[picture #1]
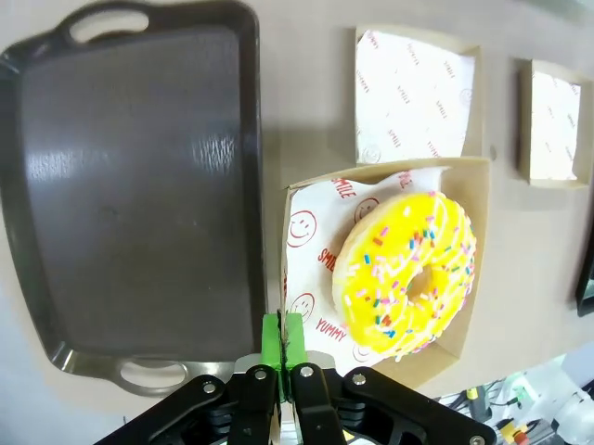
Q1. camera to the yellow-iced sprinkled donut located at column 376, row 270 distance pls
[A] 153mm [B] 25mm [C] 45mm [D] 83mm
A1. [A]

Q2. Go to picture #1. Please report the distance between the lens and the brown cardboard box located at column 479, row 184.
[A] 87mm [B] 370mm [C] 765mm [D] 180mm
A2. [D]

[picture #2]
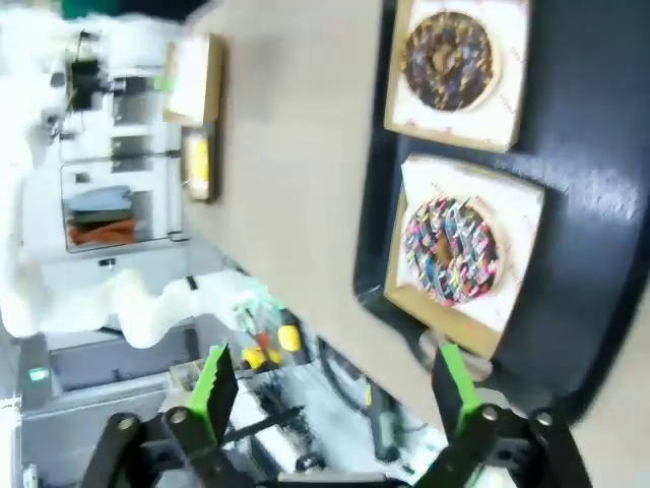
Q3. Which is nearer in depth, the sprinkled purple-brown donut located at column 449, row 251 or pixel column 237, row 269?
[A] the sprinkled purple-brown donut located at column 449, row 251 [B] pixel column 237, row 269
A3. [A]

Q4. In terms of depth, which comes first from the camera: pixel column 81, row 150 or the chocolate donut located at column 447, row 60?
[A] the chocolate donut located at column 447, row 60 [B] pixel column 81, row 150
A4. [A]

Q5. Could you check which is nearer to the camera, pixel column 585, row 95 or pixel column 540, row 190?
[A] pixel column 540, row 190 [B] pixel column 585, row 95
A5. [B]

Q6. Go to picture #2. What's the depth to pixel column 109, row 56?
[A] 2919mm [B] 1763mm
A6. [A]

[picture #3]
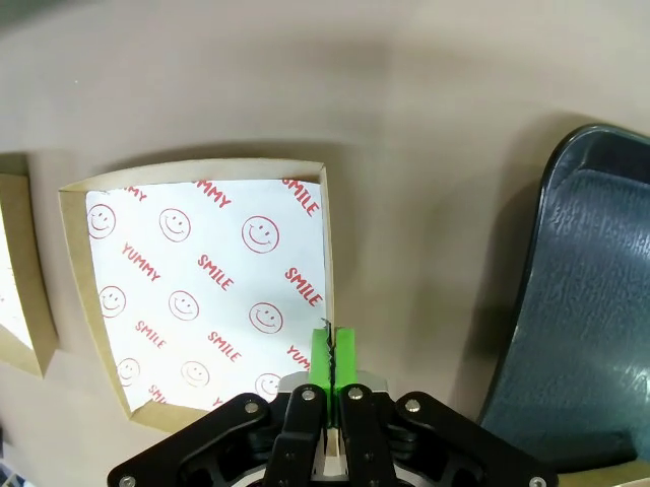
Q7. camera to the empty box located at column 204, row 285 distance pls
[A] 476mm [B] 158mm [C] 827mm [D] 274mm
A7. [B]

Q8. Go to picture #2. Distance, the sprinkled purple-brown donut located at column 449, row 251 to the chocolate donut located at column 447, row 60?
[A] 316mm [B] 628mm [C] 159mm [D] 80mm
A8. [C]

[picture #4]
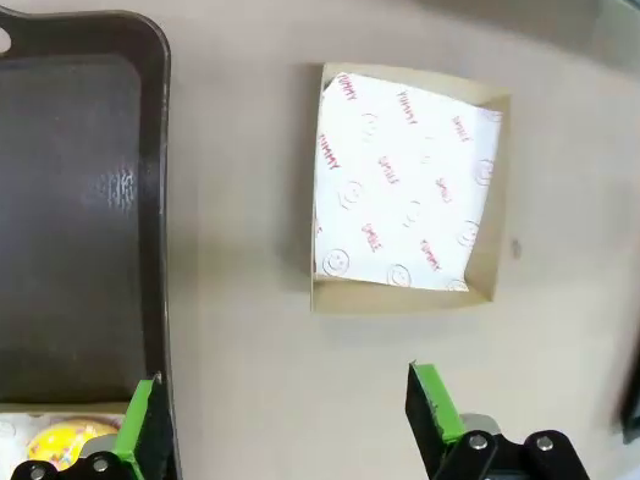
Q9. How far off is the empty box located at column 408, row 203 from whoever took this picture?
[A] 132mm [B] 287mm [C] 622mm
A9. [B]

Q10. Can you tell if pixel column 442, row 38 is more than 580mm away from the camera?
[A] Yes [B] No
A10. [B]

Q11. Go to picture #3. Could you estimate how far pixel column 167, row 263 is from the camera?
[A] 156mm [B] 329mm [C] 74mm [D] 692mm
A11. [A]

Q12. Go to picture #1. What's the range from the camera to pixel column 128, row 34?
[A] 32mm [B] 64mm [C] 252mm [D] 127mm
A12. [C]

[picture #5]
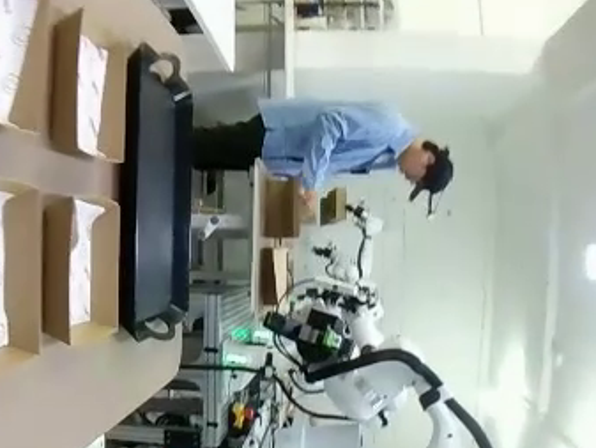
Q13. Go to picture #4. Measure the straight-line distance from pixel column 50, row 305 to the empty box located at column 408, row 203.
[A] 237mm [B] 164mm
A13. [A]

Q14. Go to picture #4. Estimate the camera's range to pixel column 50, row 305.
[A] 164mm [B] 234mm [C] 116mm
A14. [B]

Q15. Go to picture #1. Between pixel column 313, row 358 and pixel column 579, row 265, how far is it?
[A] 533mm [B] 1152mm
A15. [A]

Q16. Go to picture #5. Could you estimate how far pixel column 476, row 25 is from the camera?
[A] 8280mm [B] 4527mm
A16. [B]

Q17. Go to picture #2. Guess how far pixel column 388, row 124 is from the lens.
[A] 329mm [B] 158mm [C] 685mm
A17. [A]

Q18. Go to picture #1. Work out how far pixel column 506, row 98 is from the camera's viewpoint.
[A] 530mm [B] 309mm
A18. [B]

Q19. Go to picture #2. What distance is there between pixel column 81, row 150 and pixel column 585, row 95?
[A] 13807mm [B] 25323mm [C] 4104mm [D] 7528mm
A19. [C]

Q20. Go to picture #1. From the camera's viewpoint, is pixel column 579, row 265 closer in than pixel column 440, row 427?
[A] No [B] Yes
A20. [A]

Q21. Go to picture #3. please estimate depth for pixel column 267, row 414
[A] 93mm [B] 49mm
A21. [A]

